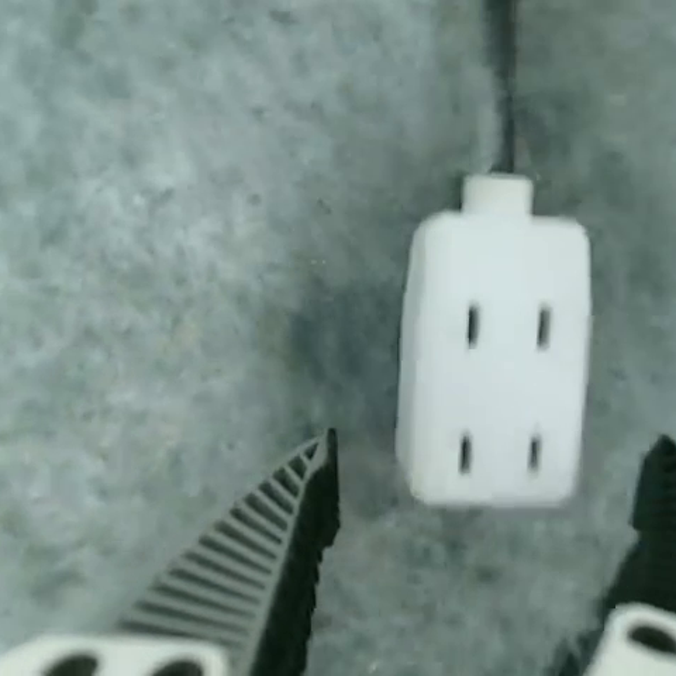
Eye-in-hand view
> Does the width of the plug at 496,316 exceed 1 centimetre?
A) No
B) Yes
B)
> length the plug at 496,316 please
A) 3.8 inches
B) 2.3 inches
B)
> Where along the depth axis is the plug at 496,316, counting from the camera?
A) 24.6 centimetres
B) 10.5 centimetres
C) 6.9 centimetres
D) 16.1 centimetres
B)
